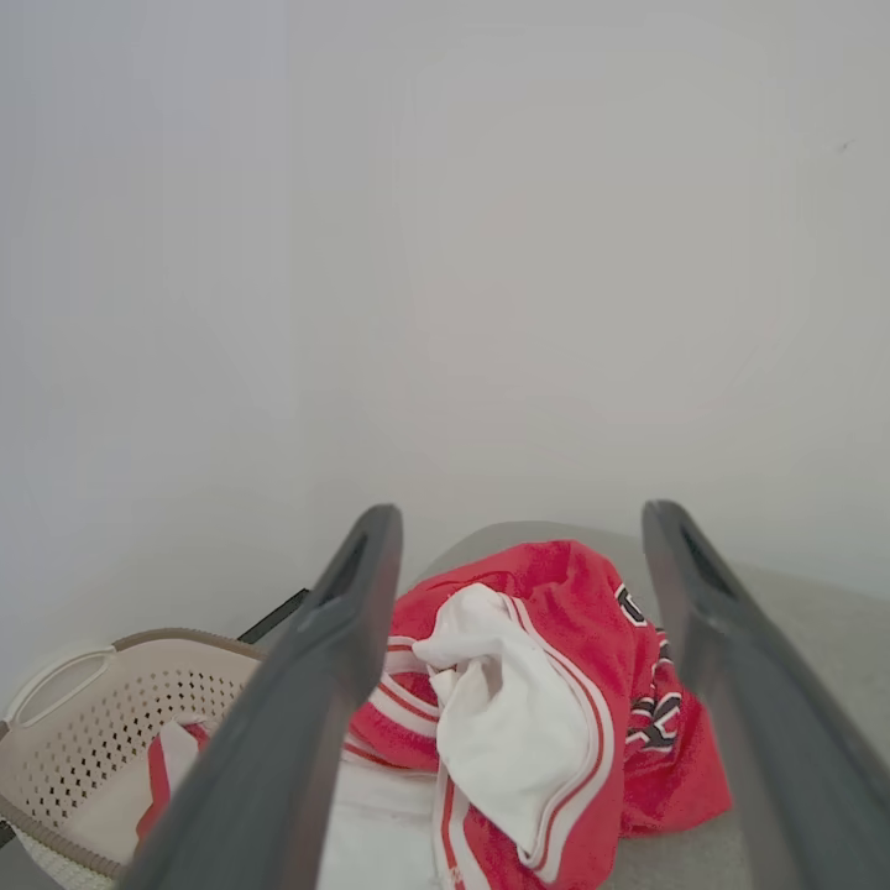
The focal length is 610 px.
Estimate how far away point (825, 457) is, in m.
0.58
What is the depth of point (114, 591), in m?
0.61
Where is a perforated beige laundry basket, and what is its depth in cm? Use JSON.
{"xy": [62, 755], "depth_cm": 55.8}
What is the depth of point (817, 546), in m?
0.61
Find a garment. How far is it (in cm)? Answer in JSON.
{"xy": [529, 702], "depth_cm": 24.3}
